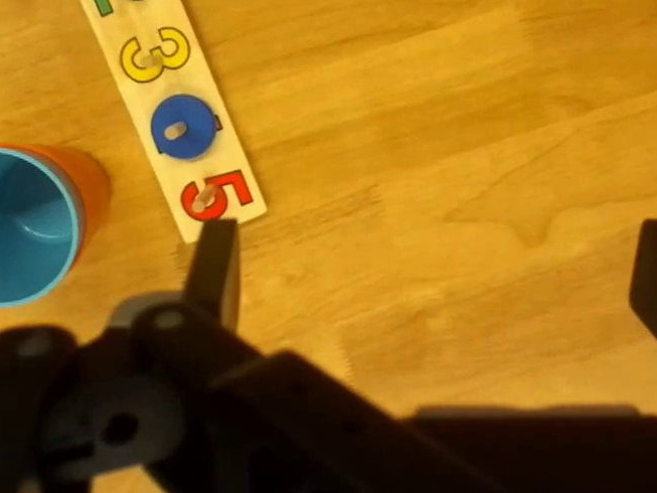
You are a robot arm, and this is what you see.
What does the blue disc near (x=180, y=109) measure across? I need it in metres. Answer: About 0.039 metres.
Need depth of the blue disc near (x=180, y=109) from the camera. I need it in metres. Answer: 0.439 metres or so.
